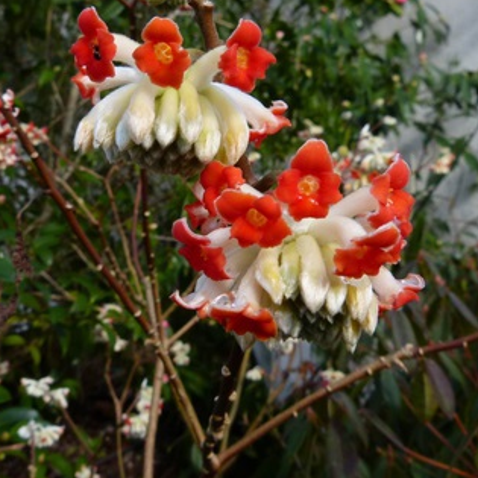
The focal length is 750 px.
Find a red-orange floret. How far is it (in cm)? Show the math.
Position in the image: (310, 182)
Edges: (302, 217), (319, 140)
Span in the image = √((319 - 302)² + (217 - 140)²) = 79 px
True span ≈ 1.5 cm
Distance from the camera = focal length × true span / span in the image = 750 × 1.5 / 79 = 14.2 cm
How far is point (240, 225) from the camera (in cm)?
13.7
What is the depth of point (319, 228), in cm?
15.4
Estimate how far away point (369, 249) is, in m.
0.14
